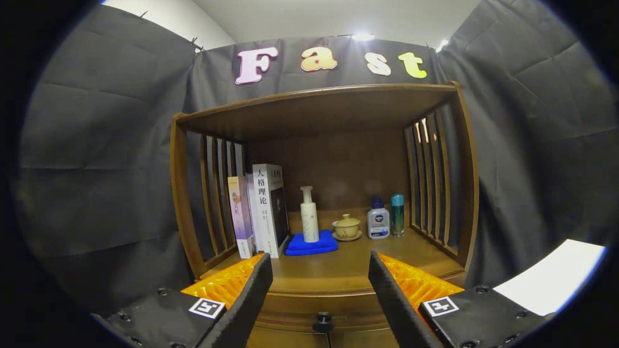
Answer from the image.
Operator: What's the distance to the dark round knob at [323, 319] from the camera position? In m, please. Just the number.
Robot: 0.286
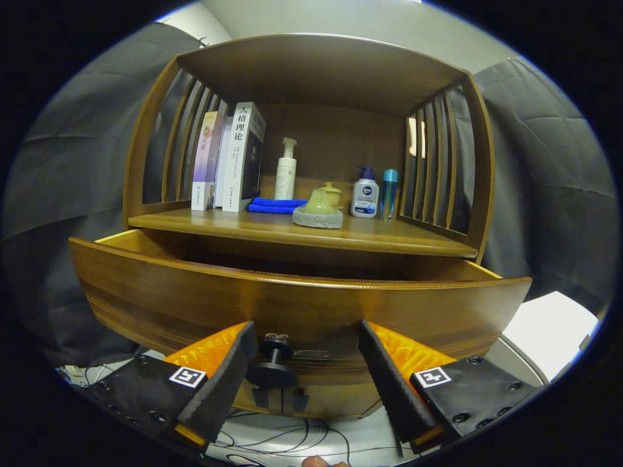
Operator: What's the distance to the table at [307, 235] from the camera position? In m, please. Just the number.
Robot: 0.243
